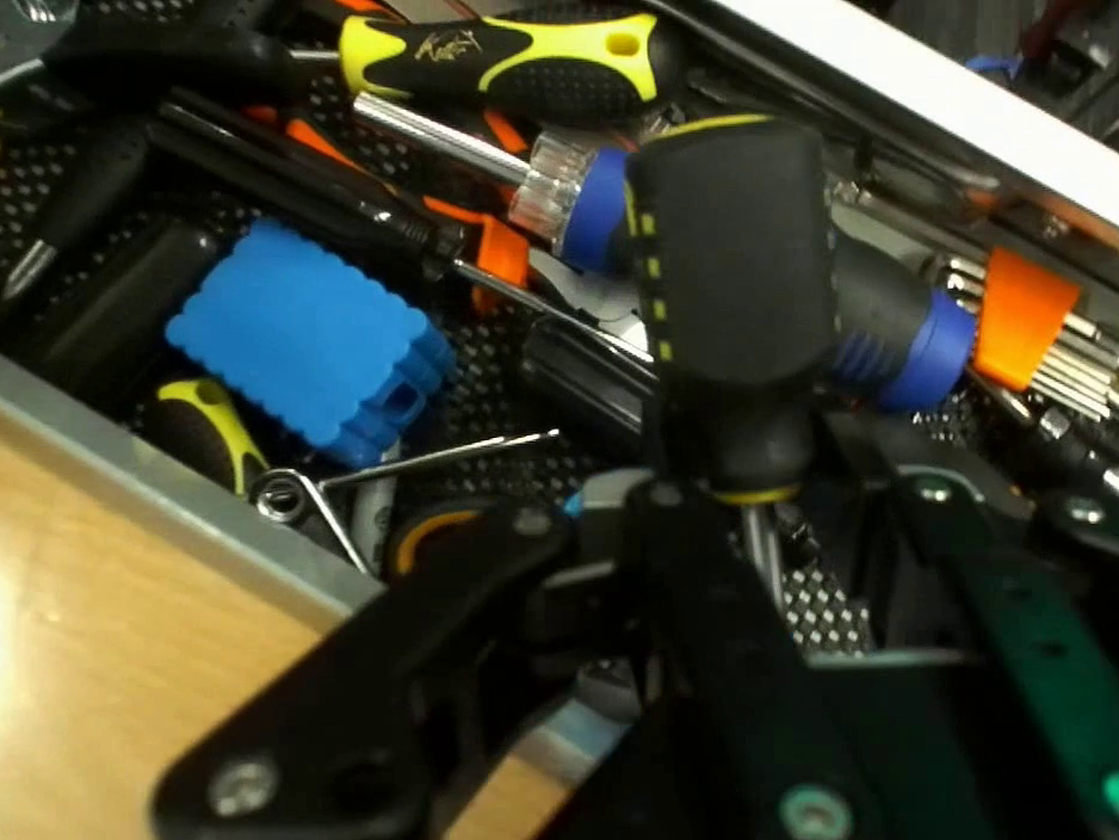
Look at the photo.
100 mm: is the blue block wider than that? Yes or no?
No

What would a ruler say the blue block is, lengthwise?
84 mm

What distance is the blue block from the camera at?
289 mm

